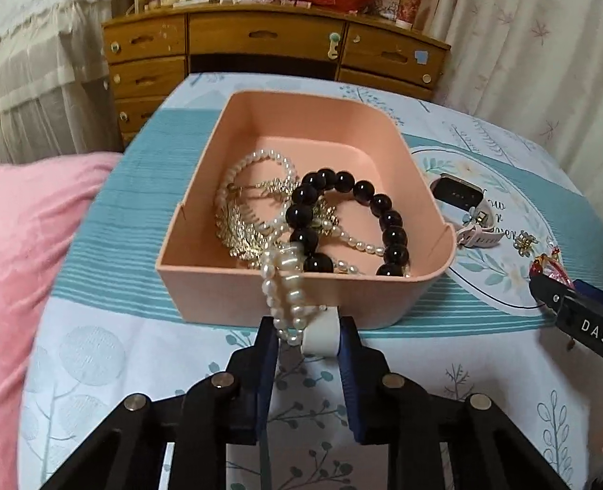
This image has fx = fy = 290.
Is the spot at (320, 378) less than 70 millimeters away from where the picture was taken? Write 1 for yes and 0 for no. 0
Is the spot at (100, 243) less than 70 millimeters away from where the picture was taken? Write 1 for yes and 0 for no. 0
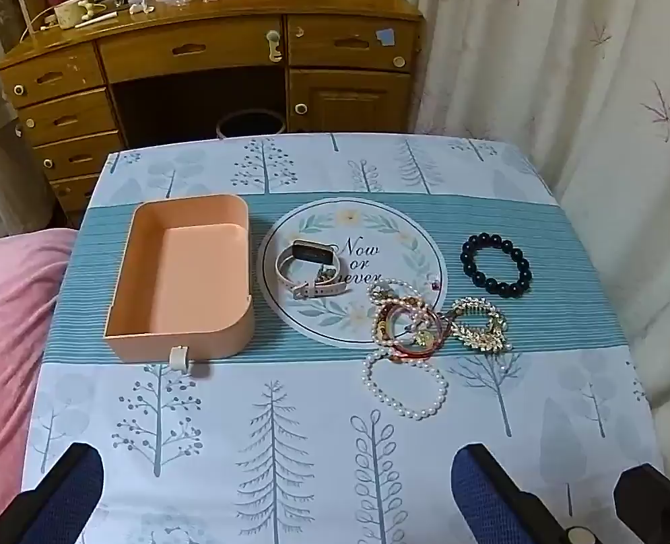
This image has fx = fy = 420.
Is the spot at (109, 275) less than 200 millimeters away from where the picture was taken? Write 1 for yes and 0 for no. 0
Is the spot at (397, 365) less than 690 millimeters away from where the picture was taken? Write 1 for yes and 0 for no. 1
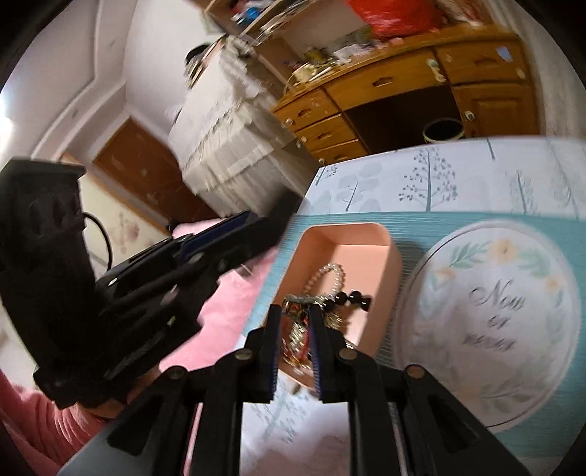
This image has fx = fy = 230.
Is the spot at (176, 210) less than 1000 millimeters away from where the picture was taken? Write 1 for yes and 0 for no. 0
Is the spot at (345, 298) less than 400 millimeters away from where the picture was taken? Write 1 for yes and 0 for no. 1
